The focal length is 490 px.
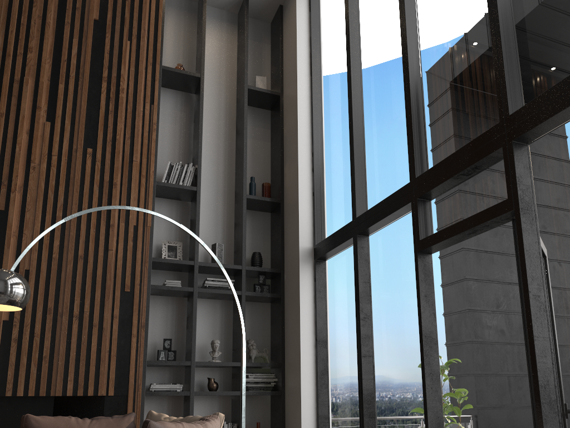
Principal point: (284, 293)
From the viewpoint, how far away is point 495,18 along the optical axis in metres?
2.86

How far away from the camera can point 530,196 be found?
2646 mm

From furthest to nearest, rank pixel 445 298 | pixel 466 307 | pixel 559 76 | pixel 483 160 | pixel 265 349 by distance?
pixel 445 298 > pixel 466 307 > pixel 265 349 > pixel 483 160 > pixel 559 76

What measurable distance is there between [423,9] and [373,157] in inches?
45.8

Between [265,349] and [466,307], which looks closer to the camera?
[265,349]

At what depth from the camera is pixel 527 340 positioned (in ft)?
8.48

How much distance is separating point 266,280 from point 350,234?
5.16ft

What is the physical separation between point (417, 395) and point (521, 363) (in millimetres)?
3858

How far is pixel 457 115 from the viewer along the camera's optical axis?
3272 millimetres

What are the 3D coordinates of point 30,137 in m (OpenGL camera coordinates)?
(-2.36, 1.44, -4.52)

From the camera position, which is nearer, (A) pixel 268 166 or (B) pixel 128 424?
(B) pixel 128 424

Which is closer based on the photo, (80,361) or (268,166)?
(80,361)

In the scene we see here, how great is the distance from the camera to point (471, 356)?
632 centimetres

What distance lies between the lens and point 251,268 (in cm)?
524

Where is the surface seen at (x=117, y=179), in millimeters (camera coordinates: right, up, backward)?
(-1614, 1101, -4700)

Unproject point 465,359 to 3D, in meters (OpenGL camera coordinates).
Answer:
(2.38, -0.87, -6.41)

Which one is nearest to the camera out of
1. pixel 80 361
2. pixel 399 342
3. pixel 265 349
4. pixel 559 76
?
pixel 559 76

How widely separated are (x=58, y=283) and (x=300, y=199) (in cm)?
249

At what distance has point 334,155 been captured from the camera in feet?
16.4

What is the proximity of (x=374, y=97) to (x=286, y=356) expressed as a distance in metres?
2.64

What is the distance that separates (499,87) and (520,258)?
102 cm

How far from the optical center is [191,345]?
15.9 ft

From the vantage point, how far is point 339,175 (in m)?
4.86
